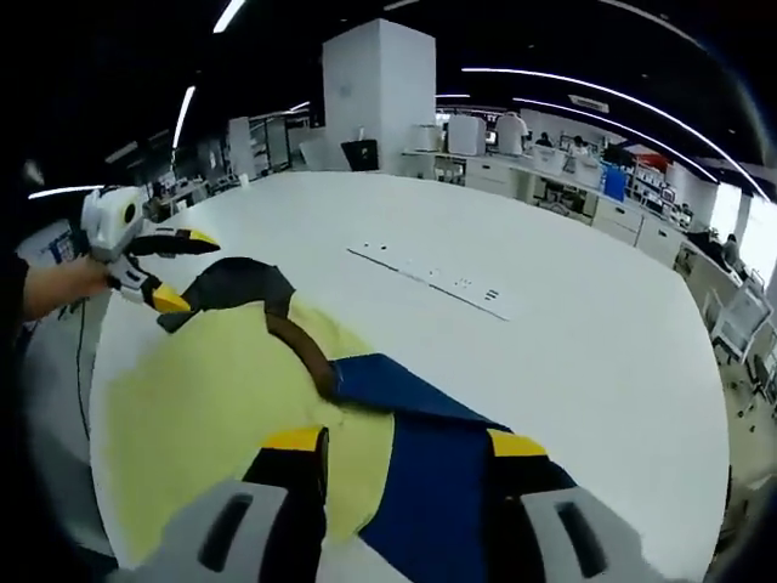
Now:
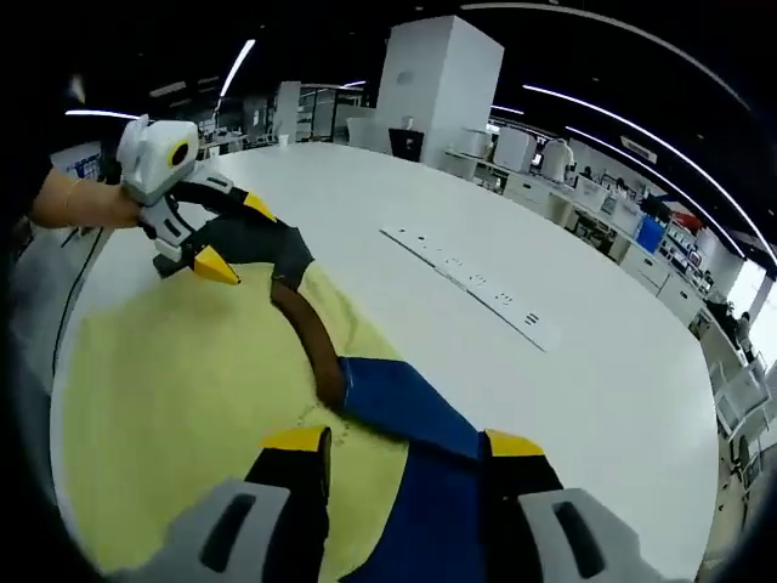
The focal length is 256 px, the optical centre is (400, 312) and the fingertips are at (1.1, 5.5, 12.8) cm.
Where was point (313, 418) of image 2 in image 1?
[318, 411]
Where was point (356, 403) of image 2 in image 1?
[347, 391]
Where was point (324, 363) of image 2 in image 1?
[319, 368]
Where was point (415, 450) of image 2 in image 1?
[400, 416]
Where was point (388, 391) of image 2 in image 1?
[371, 378]
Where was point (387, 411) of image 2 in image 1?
[372, 392]
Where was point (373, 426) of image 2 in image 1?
[364, 405]
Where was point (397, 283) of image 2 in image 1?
[368, 293]
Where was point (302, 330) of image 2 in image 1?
[298, 348]
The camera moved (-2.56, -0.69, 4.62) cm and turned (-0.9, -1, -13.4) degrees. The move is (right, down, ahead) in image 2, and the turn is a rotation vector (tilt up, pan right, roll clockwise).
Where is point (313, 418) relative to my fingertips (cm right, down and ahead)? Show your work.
Match in image 1: (318, 411)
Lens distortion: too large to triangulate
Estimated depth ≈ 15.0 cm
Right of the camera ≈ -5.6 cm
Down from the camera ≈ 6.9 cm
From the fingertips = (right, down, depth) - fingertips = (-5.6, 6.9, 15.0) - (1.1, 5.5, 12.8) = (-6.7, 1.4, 2.2) cm
Between the fingers? no
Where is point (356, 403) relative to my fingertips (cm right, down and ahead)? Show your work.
Match in image 1: (347, 391)
Lens distortion: small
Without the rotation = (347, 391) rotated by (0.9, 1, 13.4) degrees = (336, 373)
Parallax in y = 373 - 403 = -30 px
Pixels from centre = 373 - 312 = 61 px
Depth = (focal length · move down - pixels from centre · move ahead) / parallax = (256 · (-0.69) - 61 · 4.62) / (-30) = (-176.64 - 281.82) / (-30) = -458.46 / (-30) = 15.3 cm
Right of the camera ≈ -2.8 cm
Down from the camera ≈ 5.8 cm
From the fingertips = (right, down, depth) - fingertips = (-2.8, 5.8, 15.3) - (1.1, 5.5, 12.8) = (-3.9, 0.3, 2.5) cm
Between the fingers? no
